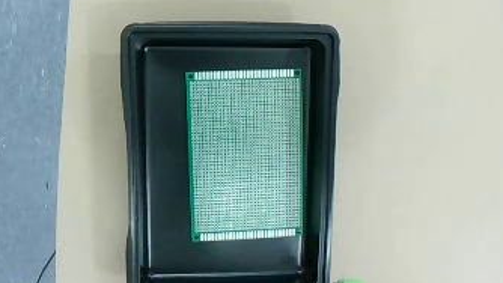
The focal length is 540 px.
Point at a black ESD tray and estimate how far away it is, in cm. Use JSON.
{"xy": [154, 273], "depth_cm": 38.0}
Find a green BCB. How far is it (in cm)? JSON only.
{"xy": [246, 154], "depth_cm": 37.1}
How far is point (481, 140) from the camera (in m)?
0.382
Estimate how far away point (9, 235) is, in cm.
126.9
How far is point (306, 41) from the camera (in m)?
0.341
